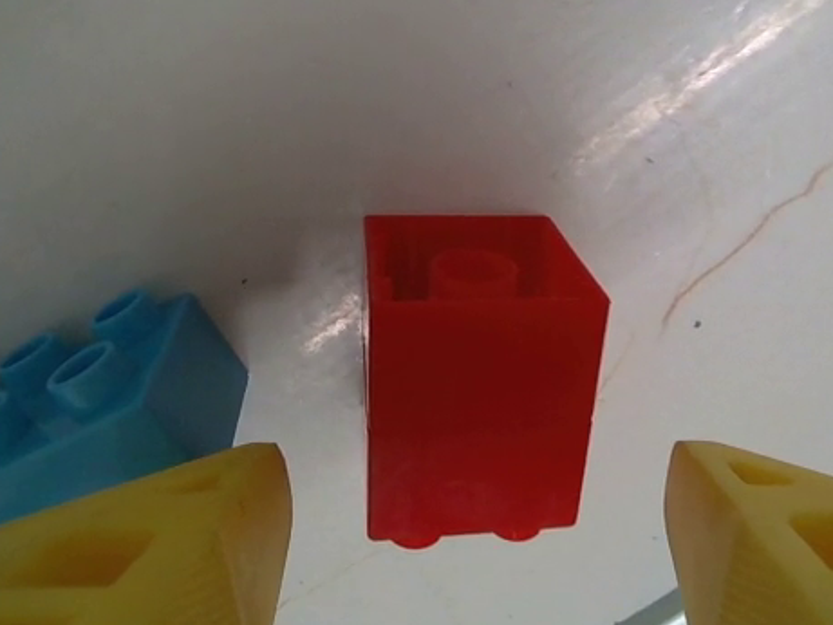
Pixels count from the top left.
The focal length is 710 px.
Q1. After img = np.fliplr(img), which side of the blue lego seen at (80,419) is the red lego seen at (486,307) on, left or right?
A1. Left

Q2. Shove the red lego seen at (486,307) toward the blue lego seen at (80,419): does it go left or right in this picture?
A2. Left

